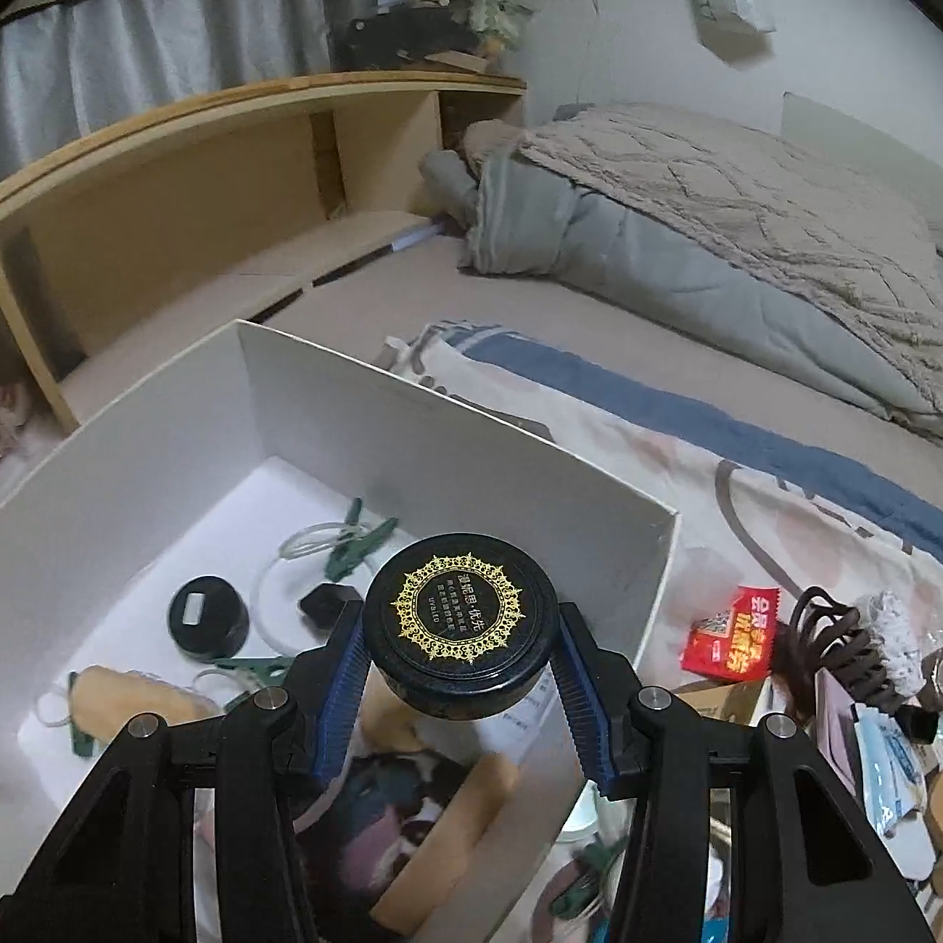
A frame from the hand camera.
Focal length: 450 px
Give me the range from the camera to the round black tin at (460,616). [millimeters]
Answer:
103 millimeters.
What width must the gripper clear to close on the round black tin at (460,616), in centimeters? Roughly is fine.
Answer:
5 centimeters.
